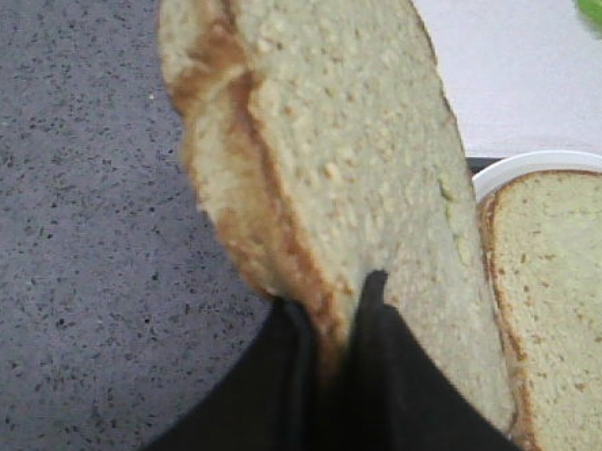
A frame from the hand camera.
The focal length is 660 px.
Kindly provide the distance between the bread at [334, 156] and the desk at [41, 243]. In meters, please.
0.210 meters.
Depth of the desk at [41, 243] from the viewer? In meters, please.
0.295 meters.
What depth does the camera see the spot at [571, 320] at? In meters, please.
0.290 meters.
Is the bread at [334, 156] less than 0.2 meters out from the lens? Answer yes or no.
Yes.
